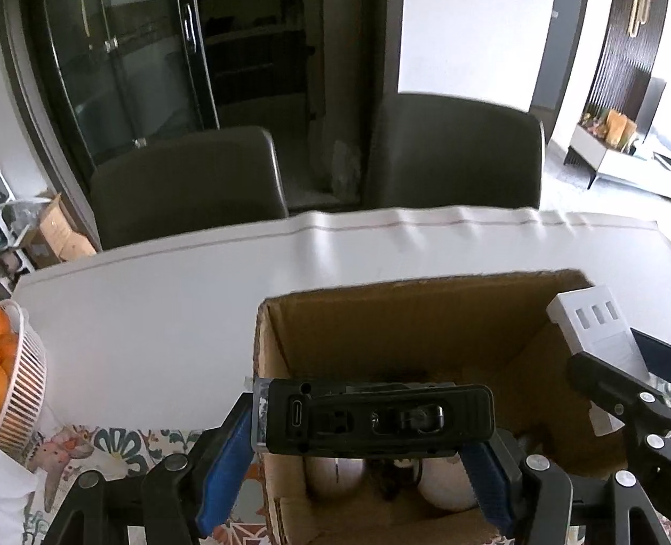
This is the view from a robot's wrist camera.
> the point at (408, 98) further from lens than the point at (325, 70)
Return JSON.
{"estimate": false}
> the point at (572, 497) further from lens than the point at (429, 122)
Return JSON.
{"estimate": false}
> the point at (526, 118) further from lens than the point at (543, 80)
Return JSON.
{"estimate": false}
> Depth of the point at (144, 434) from the viewer? Report lengths in meters. Return JSON.
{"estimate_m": 0.278}
